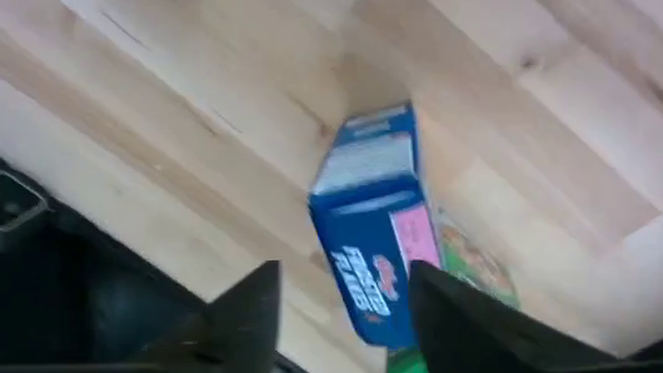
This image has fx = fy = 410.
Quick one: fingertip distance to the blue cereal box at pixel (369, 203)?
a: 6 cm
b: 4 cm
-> b
